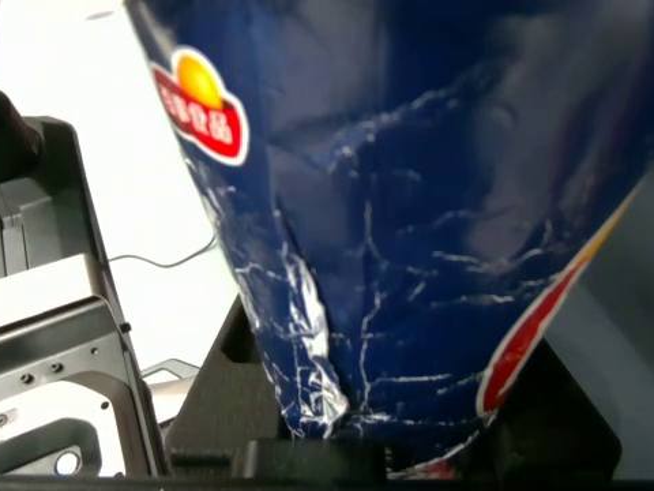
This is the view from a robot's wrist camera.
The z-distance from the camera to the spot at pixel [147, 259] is 1284 millimetres.
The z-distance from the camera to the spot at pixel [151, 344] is 1191 millimetres.
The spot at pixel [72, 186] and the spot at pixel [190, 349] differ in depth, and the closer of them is the spot at pixel [72, 186].
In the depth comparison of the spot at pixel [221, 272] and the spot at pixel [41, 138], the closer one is the spot at pixel [41, 138].
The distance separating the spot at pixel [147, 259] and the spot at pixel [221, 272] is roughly 225 millimetres.
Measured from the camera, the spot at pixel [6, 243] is 439 millimetres away.
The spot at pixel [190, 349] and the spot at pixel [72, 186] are 773 millimetres apart.
